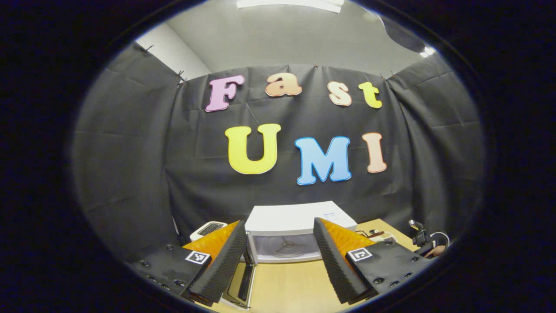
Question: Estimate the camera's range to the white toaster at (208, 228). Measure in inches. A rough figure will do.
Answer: Estimated at 22 inches.

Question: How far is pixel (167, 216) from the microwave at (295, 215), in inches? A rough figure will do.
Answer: approx 35 inches

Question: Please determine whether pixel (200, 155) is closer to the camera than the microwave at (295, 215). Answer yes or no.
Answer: no

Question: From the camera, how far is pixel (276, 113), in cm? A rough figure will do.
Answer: Looks like 85 centimetres.

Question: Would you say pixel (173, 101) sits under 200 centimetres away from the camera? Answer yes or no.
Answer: yes

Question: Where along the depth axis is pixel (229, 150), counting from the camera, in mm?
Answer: Estimated at 806 millimetres.

